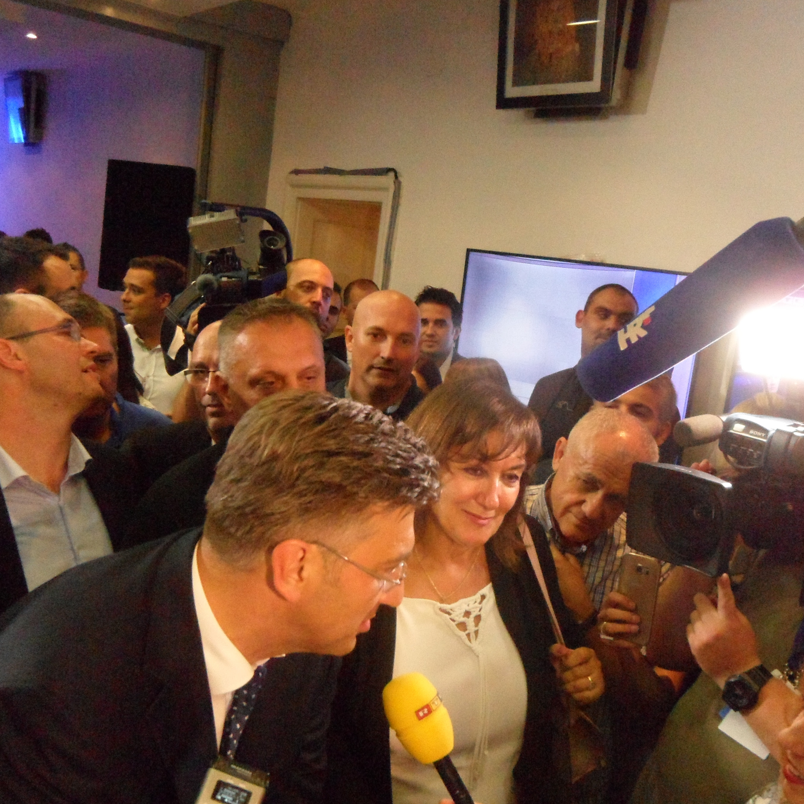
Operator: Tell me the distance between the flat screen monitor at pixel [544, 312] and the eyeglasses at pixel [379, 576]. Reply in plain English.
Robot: Around 8 ft.
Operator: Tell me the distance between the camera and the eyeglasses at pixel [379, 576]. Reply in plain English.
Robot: Close to 4 ft.
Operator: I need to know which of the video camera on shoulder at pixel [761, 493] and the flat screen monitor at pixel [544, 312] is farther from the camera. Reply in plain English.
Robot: The flat screen monitor.
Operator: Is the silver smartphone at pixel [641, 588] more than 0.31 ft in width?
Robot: no
